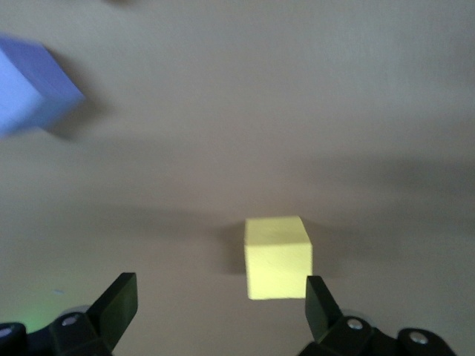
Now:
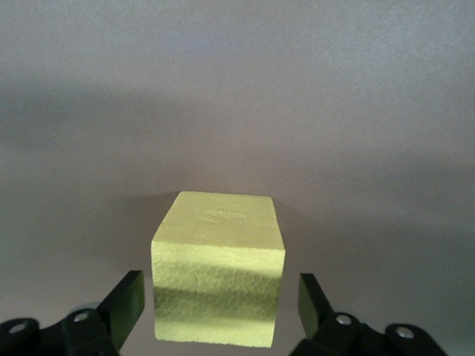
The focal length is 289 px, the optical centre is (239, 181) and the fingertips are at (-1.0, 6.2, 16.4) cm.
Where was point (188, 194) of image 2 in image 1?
[249, 219]
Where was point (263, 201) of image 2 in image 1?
[294, 218]
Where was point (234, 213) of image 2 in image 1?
[280, 227]
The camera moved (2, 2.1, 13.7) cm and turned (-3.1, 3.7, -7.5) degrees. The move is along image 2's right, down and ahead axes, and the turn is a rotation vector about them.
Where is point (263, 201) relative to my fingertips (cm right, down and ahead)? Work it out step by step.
Same point in image 1: (294, 218)
Lens distortion: small, but there's too little parallax to triangulate reliably
Depth by eye ~ 17.2 cm
Right of the camera = (x - centre x) * depth / focal length = (263 - 239) * 17.2 / 289 = 1.4 cm
Down from the camera = (y - centre y) * depth / focal length = (201 - 181) * 17.2 / 289 = 1.2 cm
Offset = (right, down, depth) - fingertips = (1.4, 1.2, 17.2) - (-1.0, 6.2, 16.4) = (2.4, -5.0, 0.8) cm
Is that point where the fingertips would close? no
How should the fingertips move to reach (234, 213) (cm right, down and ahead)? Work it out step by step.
Same point in image 1: (280, 227)
Lens distortion: small
With the camera's turn undone = (280, 227) rotated by (3.1, -3.7, 7.5) degrees = (256, 215)
Disparity in x = 256 - 234 = 22 px
Pixels from centre = 256 - 239 = 17 px
Depth = (focal length * move right - pixels from centre * move ahead) / disparity = (289 * 2 - 17 * 13.7) / 22 = (578 - 232.9) / 22 = 345.1 / 22 = 15.7 cm
Right of the camera = (x - centre x) * depth / focal length = (234 - 239) * 15.7 / 289 = -0.3 cm
Down from the camera = (y - centre y) * depth / focal length = (213 - 181) * 15.7 / 289 = 1.7 cm
Offset = (right, down, depth) - fingertips = (-0.3, 1.7, 15.7) - (-1.0, 6.2, 16.4) = (0.7, -4.5, -0.7) cm
Is that point where the fingertips would close? no
